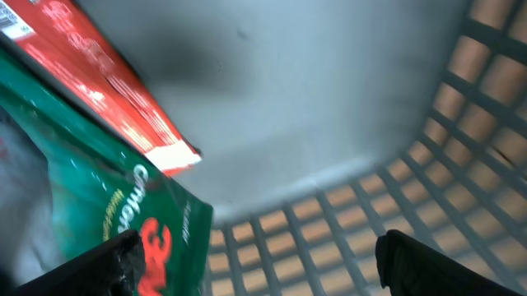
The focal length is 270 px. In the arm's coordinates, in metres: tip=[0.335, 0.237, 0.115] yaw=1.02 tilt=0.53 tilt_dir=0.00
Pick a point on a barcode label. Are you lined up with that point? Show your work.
Barcode label: pixel (15, 28)
Spot straight below the gripper: (214, 82)
Offset right in the image ≈ -0.067 m
Offset up in the image ≈ 0.047 m
Image right, in the arm's axes = (cos(yaw), sin(yaw)) = (cos(1.02), sin(1.02)) = (0.523, 0.852)
Image up, in the arm's axes = (-sin(yaw), cos(yaw)) = (-0.852, 0.523)
Move = offset right · image right + offset up · image up = -0.067 · (0.523, 0.852) + 0.047 · (-0.852, 0.523) = (-0.075, -0.033) m
Goal = tip + move = (0.335, 0.237) + (-0.075, -0.033) = (0.260, 0.204) m
Length of the move = √((-0.075)² + (-0.033)²) = 0.082 m
Lined up (within 0.02 m)? 0.082 ≥ 0.02, so no
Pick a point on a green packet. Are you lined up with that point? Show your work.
Green packet: pixel (116, 196)
Spot straight below the gripper: (214, 82)
Offset right in the image ≈ -0.064 m
Offset up in the image ≈ -0.031 m
Image right, in the arm's axes = (cos(yaw), sin(yaw)) = (cos(1.02), sin(1.02)) = (0.523, 0.852)
Image up, in the arm's axes = (-sin(yaw), cos(yaw)) = (-0.852, 0.523)
Move = offset right · image right + offset up · image up = -0.064 · (0.523, 0.852) + (-0.031) · (-0.852, 0.523) = (-0.007, -0.071) m
Goal = tip + move = (0.335, 0.237) + (-0.007, -0.071) = (0.328, 0.166) m
Length of the move = √((-0.007)² + (-0.071)²) = 0.071 m
Lined up (within 0.02 m)? 0.071 ≥ 0.02, so no
